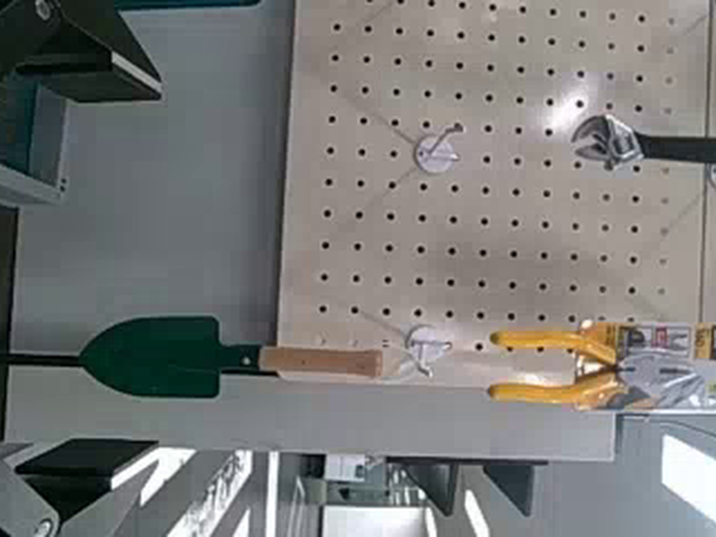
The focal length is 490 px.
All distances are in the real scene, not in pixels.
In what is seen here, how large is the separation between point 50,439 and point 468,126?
48.9cm

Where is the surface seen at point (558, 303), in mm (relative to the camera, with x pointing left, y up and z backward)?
(-188, -32, -440)

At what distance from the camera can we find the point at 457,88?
1.467 feet

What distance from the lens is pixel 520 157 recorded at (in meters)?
0.444

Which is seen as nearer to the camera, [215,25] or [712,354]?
[712,354]

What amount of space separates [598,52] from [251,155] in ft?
1.142

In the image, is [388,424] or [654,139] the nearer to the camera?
[654,139]

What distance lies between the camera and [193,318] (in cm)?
35.4

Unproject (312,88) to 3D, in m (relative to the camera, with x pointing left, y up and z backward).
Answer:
(0.041, 0.167, -0.451)

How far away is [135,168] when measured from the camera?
0.485 m

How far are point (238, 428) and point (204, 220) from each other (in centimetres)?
20.4

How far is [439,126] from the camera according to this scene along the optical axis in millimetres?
446

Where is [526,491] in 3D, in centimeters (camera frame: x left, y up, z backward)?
(-73.2, -96.7, -203.2)

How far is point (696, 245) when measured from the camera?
0.438 metres

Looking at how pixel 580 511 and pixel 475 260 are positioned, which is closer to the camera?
pixel 475 260

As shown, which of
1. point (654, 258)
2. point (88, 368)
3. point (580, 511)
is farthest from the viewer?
point (580, 511)

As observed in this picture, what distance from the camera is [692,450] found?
2.152m

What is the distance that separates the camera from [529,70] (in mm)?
446

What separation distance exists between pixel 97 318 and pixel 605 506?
244.2 centimetres

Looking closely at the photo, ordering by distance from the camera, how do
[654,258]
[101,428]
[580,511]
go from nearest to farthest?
[654,258] < [101,428] < [580,511]

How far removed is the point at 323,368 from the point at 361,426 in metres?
0.143

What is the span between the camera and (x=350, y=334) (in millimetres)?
444

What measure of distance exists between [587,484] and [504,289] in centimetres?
221.6
